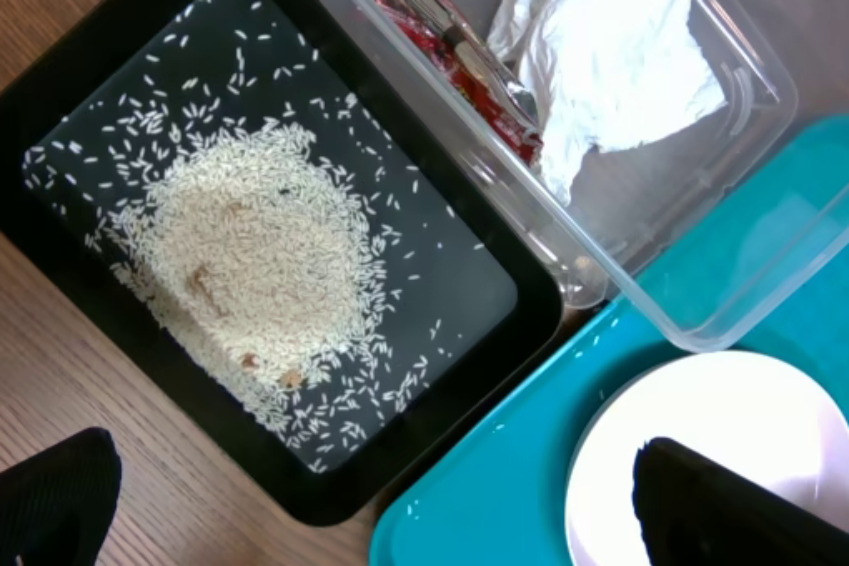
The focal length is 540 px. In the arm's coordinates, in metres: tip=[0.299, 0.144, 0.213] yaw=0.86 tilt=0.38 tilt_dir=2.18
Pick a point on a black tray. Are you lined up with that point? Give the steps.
Black tray: at (54, 89)
Spot straight below the gripper: (339, 294)
Offset right in the picture: about -0.145 m
Offset up in the picture: about 0.106 m
Picture right, in the arm's axes = (cos(yaw), sin(yaw)) = (cos(0.86), sin(0.86)) = (0.652, 0.758)
Picture up, in the arm's axes = (-sin(yaw), cos(yaw)) = (-0.758, 0.652)
Move = offset right * picture right + offset up * picture up = -0.145 * (0.652, 0.758) + 0.106 * (-0.758, 0.652) = (-0.175, -0.041) m
Target = tip + move = (0.299, 0.144) + (-0.175, -0.041) = (0.124, 0.103) m
Length of the move = sqrt((-0.175)^2 + (-0.041)^2) = 0.180 m
Lined up (within 0.02 m)? 0.180 >= 0.02, so no
